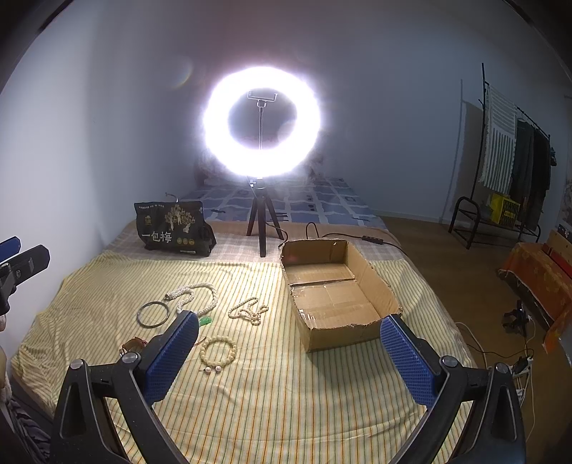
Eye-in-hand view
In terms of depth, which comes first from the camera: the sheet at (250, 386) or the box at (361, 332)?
The sheet

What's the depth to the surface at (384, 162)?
166 centimetres

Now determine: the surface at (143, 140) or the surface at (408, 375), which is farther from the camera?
The surface at (143, 140)

